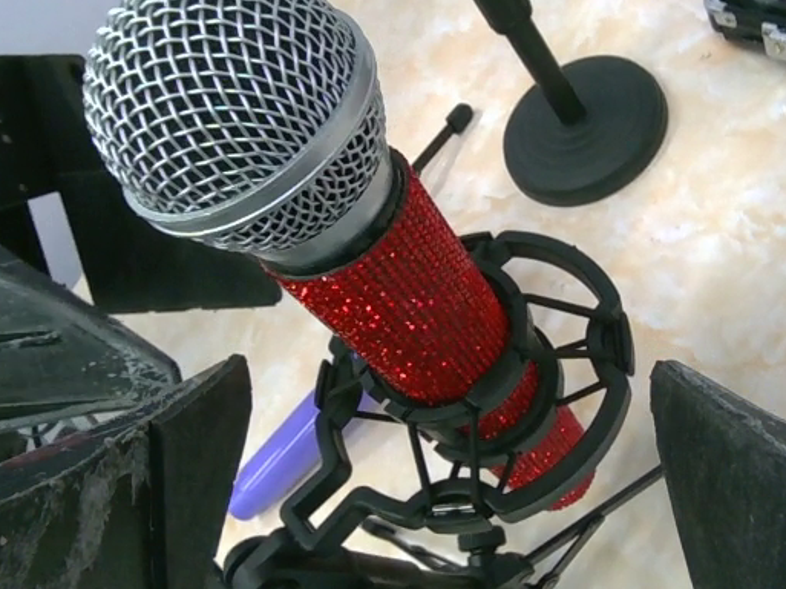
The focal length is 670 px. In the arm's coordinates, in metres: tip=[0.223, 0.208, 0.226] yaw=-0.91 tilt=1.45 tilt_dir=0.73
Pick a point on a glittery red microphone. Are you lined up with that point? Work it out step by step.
Glittery red microphone: at (235, 111)
Going straight down, the gripper lands at: (548, 442)
Error right in the picture ≈ 0.002 m
Error up in the picture ≈ 0.016 m
Picture right, in the arm's axes = (cos(yaw), sin(yaw)) = (cos(-0.91), sin(-0.91)) = (0.614, -0.790)
Picture up, in the arm's axes = (-sin(yaw), cos(yaw)) = (0.790, 0.614)
Move = error right × picture right + error up × picture up = 0.002 × (0.614, -0.790) + 0.016 × (0.790, 0.614) = (0.014, 0.008) m
Goal = tip + move = (0.223, 0.208) + (0.014, 0.008) = (0.237, 0.216) m
Length of the move = √(0.014² + 0.008²) = 0.016 m
Lined up (within 0.02 m)? 0.016 < 0.02, so yes
